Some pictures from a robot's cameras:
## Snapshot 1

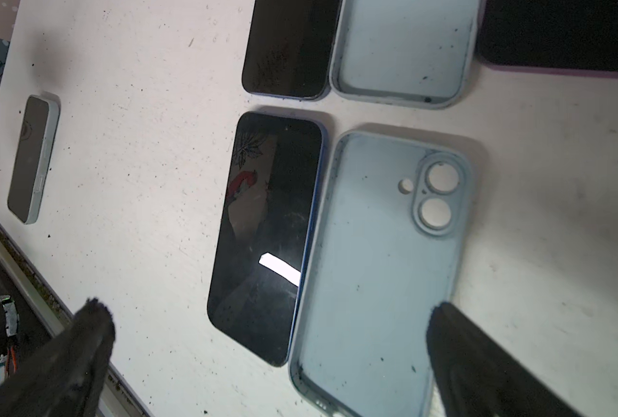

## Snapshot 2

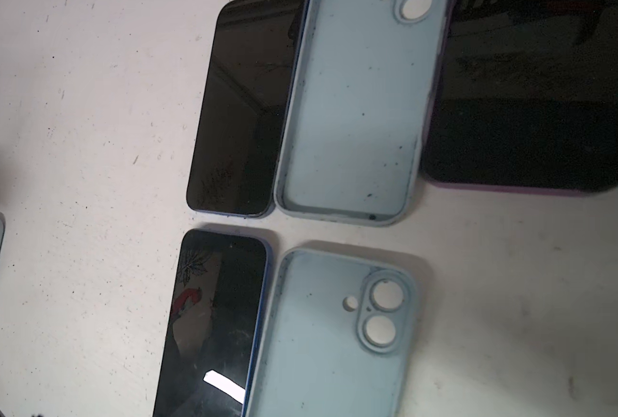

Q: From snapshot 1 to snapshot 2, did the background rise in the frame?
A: no
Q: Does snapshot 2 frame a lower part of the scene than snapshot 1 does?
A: no
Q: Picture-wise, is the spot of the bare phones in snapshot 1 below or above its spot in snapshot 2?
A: above
